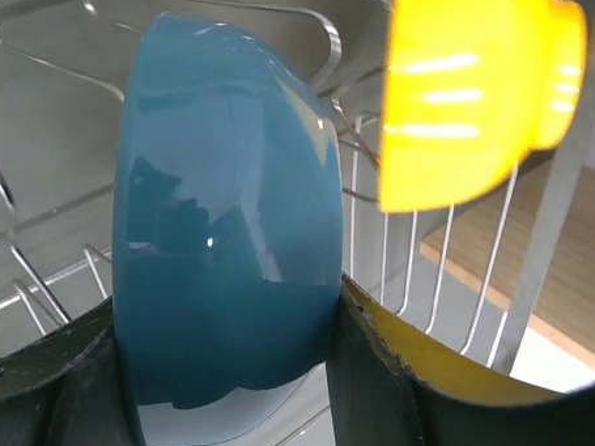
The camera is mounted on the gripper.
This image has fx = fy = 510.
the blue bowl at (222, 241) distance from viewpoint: 9.0 centimetres
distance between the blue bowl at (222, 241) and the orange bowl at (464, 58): 10.8 centimetres
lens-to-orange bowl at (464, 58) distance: 15.8 centimetres
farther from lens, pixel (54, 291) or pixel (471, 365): Pixel (54, 291)
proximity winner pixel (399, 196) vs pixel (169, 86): Pixel (169, 86)
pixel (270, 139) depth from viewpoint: 9.5 centimetres
